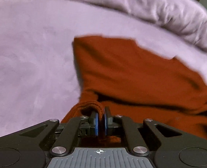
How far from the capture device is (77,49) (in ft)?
0.947

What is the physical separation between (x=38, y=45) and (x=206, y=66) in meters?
0.742

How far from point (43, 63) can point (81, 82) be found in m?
0.085

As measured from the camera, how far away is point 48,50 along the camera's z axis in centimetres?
27.2

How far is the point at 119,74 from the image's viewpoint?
27.0 cm

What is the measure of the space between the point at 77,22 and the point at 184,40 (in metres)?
0.594

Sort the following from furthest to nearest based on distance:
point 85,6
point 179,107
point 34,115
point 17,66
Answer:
point 85,6
point 179,107
point 17,66
point 34,115

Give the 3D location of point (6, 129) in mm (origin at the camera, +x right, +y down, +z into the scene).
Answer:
(-137, 68, 153)

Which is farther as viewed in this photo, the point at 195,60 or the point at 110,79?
the point at 195,60

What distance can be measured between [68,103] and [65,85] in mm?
34

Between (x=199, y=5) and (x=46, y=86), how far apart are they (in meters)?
0.888

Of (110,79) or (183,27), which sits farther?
(183,27)

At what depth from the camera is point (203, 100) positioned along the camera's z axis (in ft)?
1.098

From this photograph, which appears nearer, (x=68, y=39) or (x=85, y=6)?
(x=68, y=39)

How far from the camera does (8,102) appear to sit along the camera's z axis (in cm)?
17.7

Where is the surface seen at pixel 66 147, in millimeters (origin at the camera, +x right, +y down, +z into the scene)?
(-18, 33, 63)

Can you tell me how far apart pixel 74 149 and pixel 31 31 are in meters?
0.320

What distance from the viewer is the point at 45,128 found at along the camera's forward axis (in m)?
0.080

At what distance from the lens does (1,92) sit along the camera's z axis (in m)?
0.179

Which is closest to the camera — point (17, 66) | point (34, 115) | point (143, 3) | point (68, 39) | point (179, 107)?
point (34, 115)

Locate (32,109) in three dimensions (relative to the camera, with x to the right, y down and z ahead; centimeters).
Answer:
(-10.9, 4.1, 18.9)

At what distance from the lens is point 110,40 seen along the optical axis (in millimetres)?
344

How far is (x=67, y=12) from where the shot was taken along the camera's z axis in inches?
15.49
